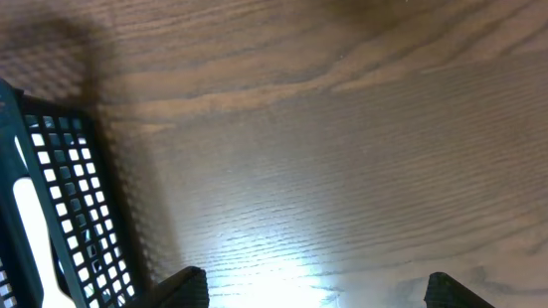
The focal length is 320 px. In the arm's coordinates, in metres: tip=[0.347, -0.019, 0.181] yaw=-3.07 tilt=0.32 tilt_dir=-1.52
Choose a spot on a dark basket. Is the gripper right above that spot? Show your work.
Dark basket: at (59, 199)
Where the gripper would land: (313, 192)
Offset right in the picture ≈ -0.173 m
Offset up in the picture ≈ 0.006 m, ignoring height (the point only appears below the landing spot because of the viewpoint)
Picture right, in the arm's axes = (cos(yaw), sin(yaw)) = (cos(-3.07), sin(-3.07)) = (-0.997, -0.072)
Picture up, in the arm's axes = (-sin(yaw), cos(yaw)) = (0.072, -0.997)
Move = offset right × picture right + offset up × picture up = -0.173 × (-0.997, -0.072) + 0.006 × (0.072, -0.997) = (0.173, 0.006) m
New position = tip + move = (0.347, -0.019) + (0.173, 0.006) = (0.520, -0.013) m
Length of the move = √(0.173² + 0.006²) = 0.173 m
Lined up (within 0.02 m)? 0.173 ≥ 0.02, so no
